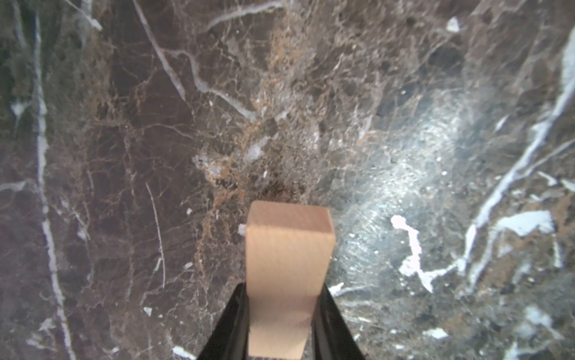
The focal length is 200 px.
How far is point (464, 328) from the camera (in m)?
0.109
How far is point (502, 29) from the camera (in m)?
0.073
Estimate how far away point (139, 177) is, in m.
0.106
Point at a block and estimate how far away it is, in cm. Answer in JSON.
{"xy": [290, 235], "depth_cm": 6.9}
